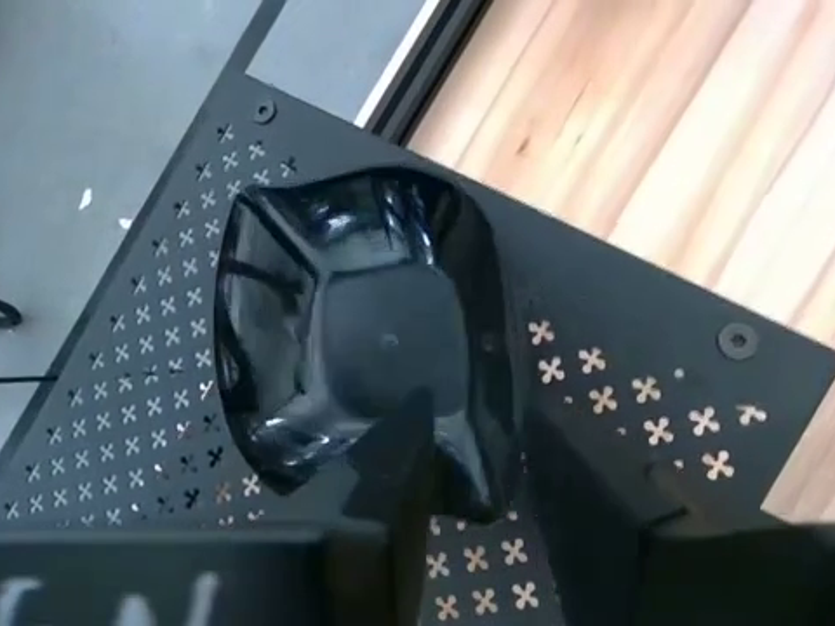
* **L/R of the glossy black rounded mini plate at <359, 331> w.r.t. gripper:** left
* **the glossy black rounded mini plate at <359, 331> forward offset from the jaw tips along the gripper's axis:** 5 centimeters
